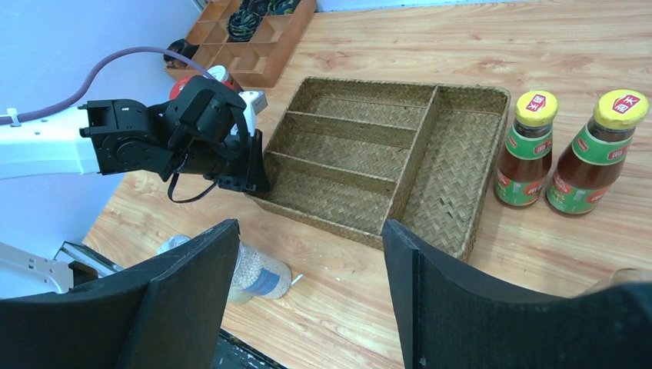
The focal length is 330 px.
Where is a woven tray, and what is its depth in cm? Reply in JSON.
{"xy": [381, 151], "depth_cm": 55.3}
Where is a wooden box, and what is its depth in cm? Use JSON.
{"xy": [254, 59], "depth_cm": 78.8}
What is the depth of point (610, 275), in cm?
36.6
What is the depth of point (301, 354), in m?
0.455
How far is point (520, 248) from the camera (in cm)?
41.1
